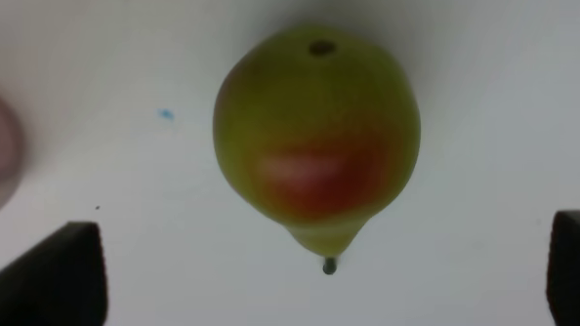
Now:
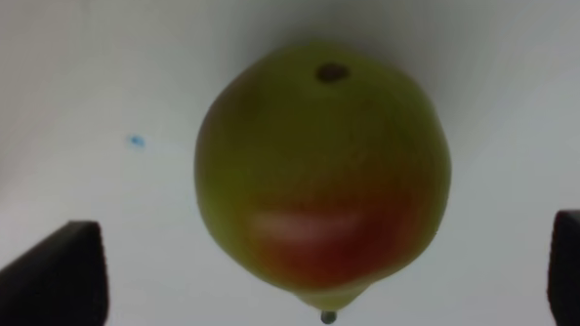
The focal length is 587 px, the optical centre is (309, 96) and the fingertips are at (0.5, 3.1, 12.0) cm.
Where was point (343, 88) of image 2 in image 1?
[330, 59]
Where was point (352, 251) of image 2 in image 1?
[337, 187]
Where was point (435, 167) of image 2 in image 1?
[404, 121]
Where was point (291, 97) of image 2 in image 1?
[287, 66]
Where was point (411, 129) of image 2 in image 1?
[385, 92]
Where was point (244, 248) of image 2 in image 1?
[251, 186]
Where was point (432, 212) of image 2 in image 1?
[403, 158]
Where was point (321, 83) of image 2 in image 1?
[313, 56]
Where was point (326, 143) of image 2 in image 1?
[315, 102]
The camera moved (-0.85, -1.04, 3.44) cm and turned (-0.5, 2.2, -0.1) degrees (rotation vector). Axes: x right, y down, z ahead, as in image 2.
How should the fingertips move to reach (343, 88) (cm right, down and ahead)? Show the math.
In image 1: (330, 59)
Lens distortion: small
Corrected for the turn = (330, 59) rotated by (0.5, -2.2, 0.1) degrees = (308, 54)
Disparity in x = 308 − 343 = -35 px
Pixels from centre = 308 − 309 = -1 px
Depth = (focal length × move right − pixels from centre × move ahead) / disparity = (587 × (-0.85) − (-1) × 3.44) / (-35) = (-498.95 − (-3.44)) / (-35) = -495.51 / (-35) = 14.2 cm
Right of the camera = (x − centre x) × depth / focal length = (343 − 309) × 14.2 / 587 = 0.8 cm
Down from the camera = (y − centre y) × depth / focal length = (88 − 96) × 14.2 / 587 = -0.2 cm
Offset = (right, down, depth) − fingertips = (0.8, -0.2, 14.2) − (0.5, 3.1, 12.0) = (0.3, -3.3, 2.2) cm
Is that point where the fingertips would close? no
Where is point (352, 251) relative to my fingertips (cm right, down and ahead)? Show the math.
In image 1: (337, 187)
Lens distortion: small
Corrected for the turn = (337, 187) rotated by (0.5, -2.2, 0.1) degrees = (314, 182)
Disparity in y = 182 − 251 = -69 px
Pixels from centre = 182 − 96 = 86 px
Depth = (focal length × move down − pixels from centre × move ahead) / disparity = (587 × (-1.04) − 86 × 3.44) / (-69) = (-610.48 − 295.84) / (-69) = -906.32 / (-69) = 13.1 cm
Right of the camera = (x − centre x) × depth / focal length = (352 − 309) × 13.1 / 587 = 1.0 cm
Down from the camera = (y − centre y) × depth / focal length = (251 − 96) × 13.1 / 587 = 3.5 cm
Offset = (right, down, depth) − fingertips = (1.0, 3.5, 13.1) − (0.5, 3.1, 12.0) = (0.5, 0.4, 1.1) cm
Is that point where the fingertips would close? maybe
